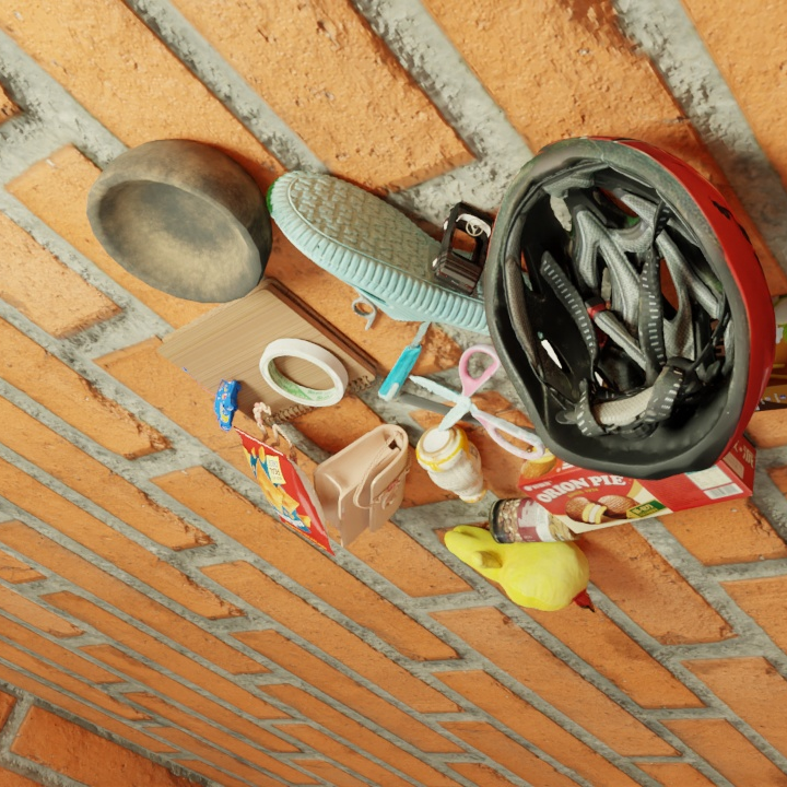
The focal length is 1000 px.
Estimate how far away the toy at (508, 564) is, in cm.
128.7
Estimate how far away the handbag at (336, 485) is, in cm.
119.9
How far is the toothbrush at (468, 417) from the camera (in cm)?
111.7
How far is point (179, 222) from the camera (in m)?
0.866
